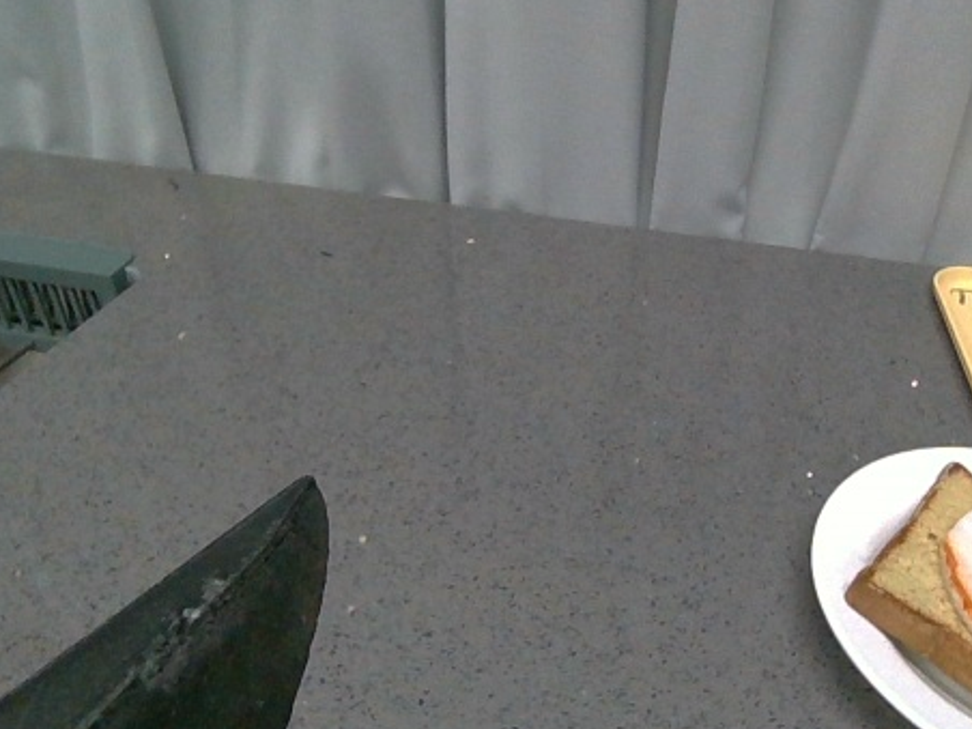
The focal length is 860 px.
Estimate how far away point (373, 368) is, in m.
0.566
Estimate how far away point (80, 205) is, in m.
0.759
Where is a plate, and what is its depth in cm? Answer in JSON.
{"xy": [861, 521], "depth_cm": 43.7}
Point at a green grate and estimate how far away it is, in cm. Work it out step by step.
Pixel: (1, 284)
Edge pixels: (14, 344), (27, 237)
Size in the image = √((27 - 14)² + (344 - 237)²) = 108 px
Actual size ≈ 8.6 cm
Distance = focal length × actual size / size in the image = 860 × 8.6 / 108 = 68.5 cm
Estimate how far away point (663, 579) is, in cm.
42.5
